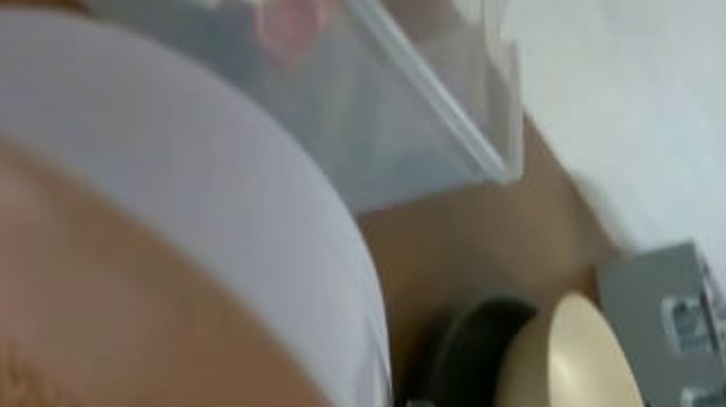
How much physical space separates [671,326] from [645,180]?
18.2cm

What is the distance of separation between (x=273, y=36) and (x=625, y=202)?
65.2cm

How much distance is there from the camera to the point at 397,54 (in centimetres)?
24.9

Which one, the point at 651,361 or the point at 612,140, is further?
the point at 612,140

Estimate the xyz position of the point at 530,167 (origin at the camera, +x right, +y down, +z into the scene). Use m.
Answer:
(0.158, -0.035, 0.672)

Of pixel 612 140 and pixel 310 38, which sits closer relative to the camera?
pixel 310 38

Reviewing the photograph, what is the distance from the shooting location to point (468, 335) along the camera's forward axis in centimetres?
42.4

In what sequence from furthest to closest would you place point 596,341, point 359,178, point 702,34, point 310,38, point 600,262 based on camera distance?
point 600,262, point 702,34, point 596,341, point 359,178, point 310,38

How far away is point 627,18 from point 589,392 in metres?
0.33

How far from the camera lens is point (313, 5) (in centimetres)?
23.9

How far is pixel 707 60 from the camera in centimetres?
65.5

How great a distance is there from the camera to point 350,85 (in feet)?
0.87

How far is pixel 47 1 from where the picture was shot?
25.2cm

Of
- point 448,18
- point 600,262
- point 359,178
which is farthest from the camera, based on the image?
point 600,262

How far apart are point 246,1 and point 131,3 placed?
0.04m

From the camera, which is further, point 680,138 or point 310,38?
point 680,138

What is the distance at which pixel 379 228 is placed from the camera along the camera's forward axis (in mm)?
399

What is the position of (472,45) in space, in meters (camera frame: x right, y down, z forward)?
(0.058, -0.083, 0.373)

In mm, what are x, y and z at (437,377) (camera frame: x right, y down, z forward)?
(39, 91, 378)

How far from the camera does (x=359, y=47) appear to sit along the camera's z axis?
250mm

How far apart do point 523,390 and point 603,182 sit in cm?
45.2

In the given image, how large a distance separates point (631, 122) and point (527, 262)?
0.783ft

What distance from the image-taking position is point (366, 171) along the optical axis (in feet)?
1.01
